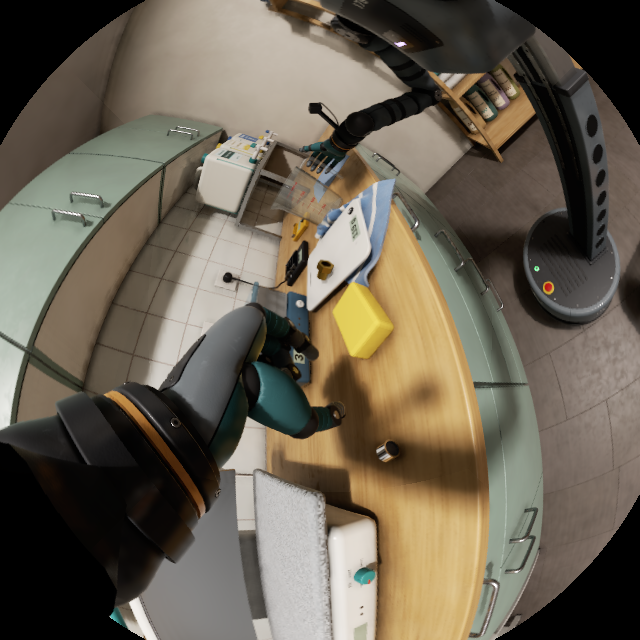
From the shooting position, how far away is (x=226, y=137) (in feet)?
3.213

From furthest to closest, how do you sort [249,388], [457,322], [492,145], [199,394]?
1. [492,145]
2. [457,322]
3. [249,388]
4. [199,394]

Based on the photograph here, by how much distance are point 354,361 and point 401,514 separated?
228 mm

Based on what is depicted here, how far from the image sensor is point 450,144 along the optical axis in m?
1.004

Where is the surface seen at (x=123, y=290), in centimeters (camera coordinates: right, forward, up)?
(-68.1, 54.1, 10.2)

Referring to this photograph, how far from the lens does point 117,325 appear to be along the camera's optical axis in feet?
1.601

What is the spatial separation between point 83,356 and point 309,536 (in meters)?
0.695

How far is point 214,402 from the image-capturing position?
7.0 cm

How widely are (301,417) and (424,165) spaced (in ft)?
5.806

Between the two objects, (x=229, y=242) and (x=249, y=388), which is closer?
(x=249, y=388)

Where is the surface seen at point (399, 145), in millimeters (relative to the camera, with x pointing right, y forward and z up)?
(535, 1082, 1175)

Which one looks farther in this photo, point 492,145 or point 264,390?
point 492,145

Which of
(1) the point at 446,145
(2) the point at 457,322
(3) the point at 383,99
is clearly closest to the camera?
(2) the point at 457,322

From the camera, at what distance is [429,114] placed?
0.845m

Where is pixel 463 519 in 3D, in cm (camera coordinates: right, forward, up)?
(13.3, 11.0, -18.4)

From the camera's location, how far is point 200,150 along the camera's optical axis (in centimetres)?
78.3

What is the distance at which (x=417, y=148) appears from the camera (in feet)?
3.551

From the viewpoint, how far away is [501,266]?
0.828 meters

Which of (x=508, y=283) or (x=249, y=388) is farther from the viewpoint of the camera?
(x=508, y=283)

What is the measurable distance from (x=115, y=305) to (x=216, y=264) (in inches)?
17.09

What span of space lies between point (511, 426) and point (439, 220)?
90.5cm

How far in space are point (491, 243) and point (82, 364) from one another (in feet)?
5.822

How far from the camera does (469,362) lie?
0.268 m
